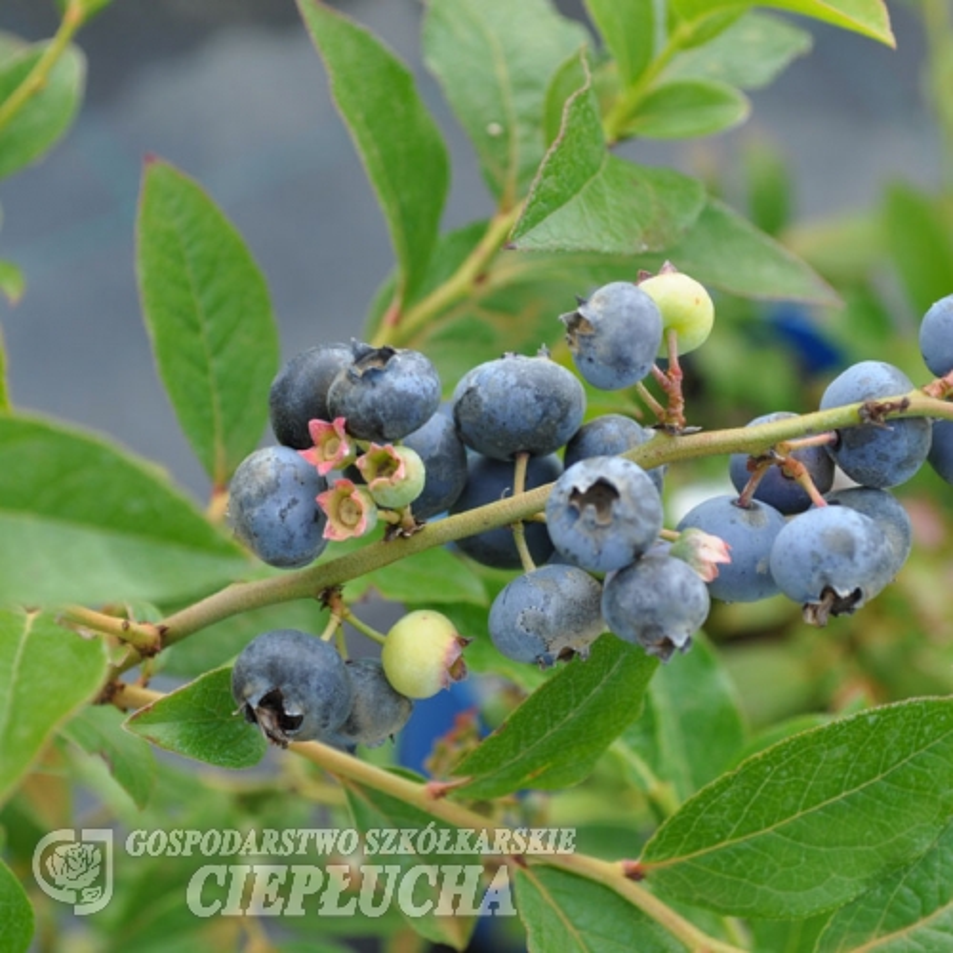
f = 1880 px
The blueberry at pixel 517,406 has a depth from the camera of 200 millimetres.
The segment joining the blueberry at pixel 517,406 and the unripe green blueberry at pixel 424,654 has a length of 29 millimetres.
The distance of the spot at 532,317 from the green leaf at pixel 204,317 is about 48 millimetres.
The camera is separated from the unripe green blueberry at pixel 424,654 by 205 millimetres.
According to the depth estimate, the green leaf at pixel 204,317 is 260 millimetres from the camera.
